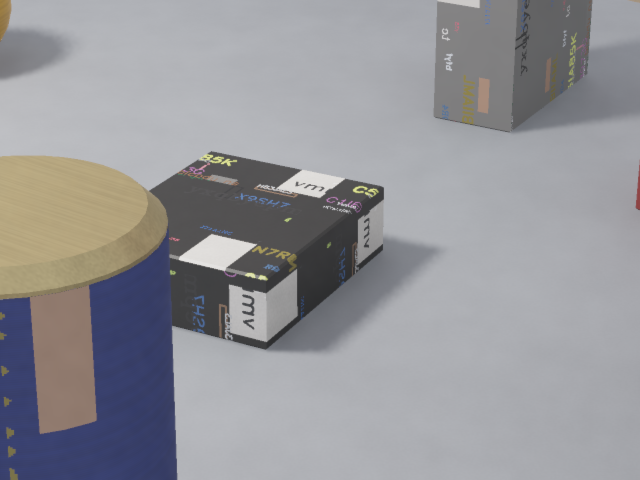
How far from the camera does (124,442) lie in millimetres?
363

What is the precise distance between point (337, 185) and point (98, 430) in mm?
277

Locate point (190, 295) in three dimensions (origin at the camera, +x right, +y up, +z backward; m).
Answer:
(-0.042, -0.018, -0.571)

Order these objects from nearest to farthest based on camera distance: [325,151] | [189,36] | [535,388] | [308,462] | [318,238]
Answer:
1. [308,462]
2. [535,388]
3. [318,238]
4. [325,151]
5. [189,36]

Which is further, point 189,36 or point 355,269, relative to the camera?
point 189,36

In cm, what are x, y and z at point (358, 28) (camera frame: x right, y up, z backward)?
(1.9, 10.5, -87.2)

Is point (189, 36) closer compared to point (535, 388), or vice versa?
point (535, 388)

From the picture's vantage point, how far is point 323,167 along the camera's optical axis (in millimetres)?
707

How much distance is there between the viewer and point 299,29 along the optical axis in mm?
870

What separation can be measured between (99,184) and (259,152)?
0.346 meters

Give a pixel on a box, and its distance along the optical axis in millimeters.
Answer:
(262,244), 577 millimeters

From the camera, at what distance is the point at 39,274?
1.115 feet

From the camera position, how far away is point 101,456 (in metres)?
0.360

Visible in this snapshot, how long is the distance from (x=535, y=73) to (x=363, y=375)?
0.802 feet

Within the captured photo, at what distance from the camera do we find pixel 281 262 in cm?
56.5

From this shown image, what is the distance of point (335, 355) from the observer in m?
0.563

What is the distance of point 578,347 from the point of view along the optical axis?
1.865 feet

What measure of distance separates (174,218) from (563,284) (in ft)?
0.449
